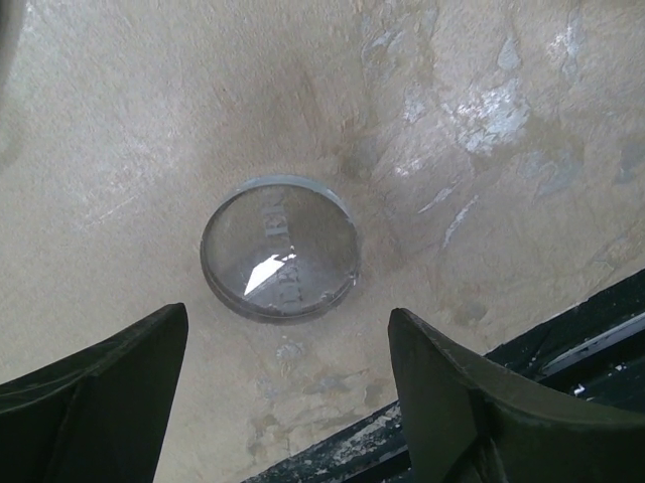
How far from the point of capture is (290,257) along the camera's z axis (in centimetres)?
16.2

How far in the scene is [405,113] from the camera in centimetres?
14.2

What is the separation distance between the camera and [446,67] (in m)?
0.14

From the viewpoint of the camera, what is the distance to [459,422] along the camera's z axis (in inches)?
3.25

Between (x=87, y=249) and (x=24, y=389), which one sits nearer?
(x=24, y=389)

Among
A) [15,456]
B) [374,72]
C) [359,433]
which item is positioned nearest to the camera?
[15,456]

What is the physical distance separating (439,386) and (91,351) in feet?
0.26

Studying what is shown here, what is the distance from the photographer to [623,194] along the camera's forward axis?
15.8 centimetres

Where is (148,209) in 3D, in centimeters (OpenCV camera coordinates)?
(-6.2, -1.1, 15.2)

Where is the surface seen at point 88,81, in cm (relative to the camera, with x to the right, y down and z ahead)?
(-7.3, -5.0, 13.2)

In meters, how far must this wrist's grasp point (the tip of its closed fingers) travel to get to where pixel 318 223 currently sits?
0.03

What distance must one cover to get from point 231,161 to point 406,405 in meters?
0.09

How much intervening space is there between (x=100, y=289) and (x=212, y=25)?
10.6 centimetres

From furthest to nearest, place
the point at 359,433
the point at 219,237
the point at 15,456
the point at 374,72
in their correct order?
the point at 359,433, the point at 219,237, the point at 374,72, the point at 15,456

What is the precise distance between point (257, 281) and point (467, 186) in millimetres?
84

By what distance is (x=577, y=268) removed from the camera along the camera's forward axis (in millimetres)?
172

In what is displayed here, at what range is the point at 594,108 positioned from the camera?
144mm

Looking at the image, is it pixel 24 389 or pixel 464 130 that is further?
pixel 464 130

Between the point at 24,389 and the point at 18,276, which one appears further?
the point at 18,276

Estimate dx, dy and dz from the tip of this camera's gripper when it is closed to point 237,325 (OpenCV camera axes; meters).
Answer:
(-0.023, 0.009, 0.028)

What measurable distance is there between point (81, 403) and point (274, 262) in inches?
3.64

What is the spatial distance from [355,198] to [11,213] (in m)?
0.12

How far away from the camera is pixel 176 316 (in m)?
0.14

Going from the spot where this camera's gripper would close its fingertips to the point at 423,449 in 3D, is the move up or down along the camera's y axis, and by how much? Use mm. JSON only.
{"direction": "down", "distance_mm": 26}

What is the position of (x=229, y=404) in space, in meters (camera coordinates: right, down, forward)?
(-0.043, 0.074, 0.195)

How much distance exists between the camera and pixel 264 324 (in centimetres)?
17.7

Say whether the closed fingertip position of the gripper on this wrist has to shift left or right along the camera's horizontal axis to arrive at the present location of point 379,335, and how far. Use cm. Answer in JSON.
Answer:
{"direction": "right", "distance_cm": 3.6}
